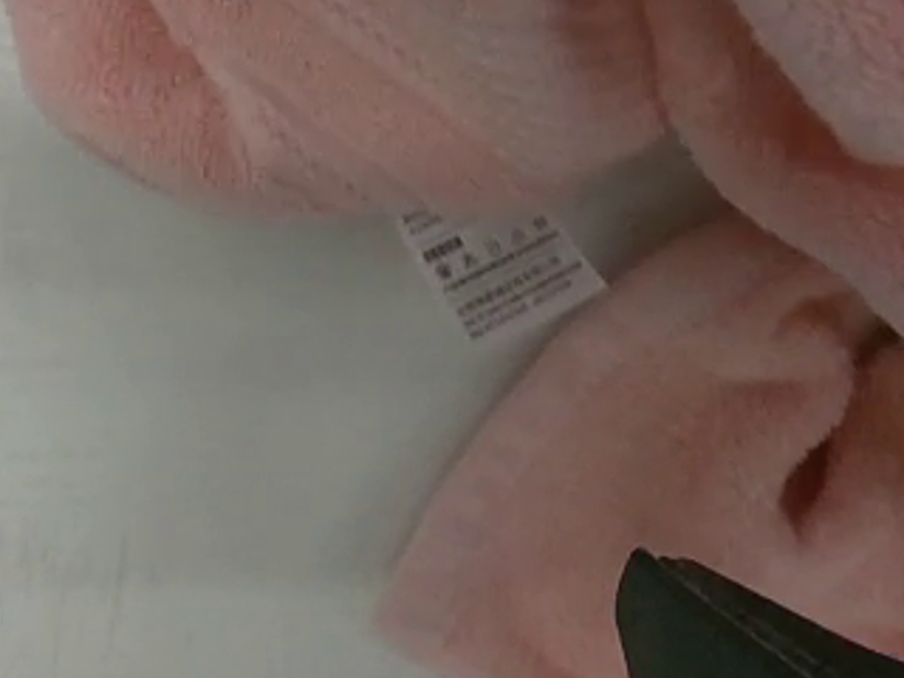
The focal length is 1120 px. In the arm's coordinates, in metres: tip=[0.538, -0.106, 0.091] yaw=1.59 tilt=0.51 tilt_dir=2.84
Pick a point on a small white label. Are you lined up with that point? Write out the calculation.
Small white label: pixel (501, 272)
Where the gripper would land: (219, 373)
Offset right in the picture ≈ 0.057 m
Offset up in the picture ≈ 0.019 m
Picture right, in the arm's axes = (cos(yaw), sin(yaw)) = (cos(1.59), sin(1.59)) = (-0.019, 1.000)
Picture up, in the arm's axes = (-sin(yaw), cos(yaw)) = (-1.000, -0.019)
Move = offset right × picture right + offset up × picture up = 0.057 × (-0.019, 1.000) + 0.019 × (-1.000, -0.019) = (-0.020, 0.057) m
Goal = tip + move = (0.538, -0.106) + (-0.020, 0.057) = (0.518, -0.049) m
Distance to move = √((-0.020)² + 0.057²) = 0.060 m
Lined up (within 0.02 m)? 0.060 ≥ 0.02, so no
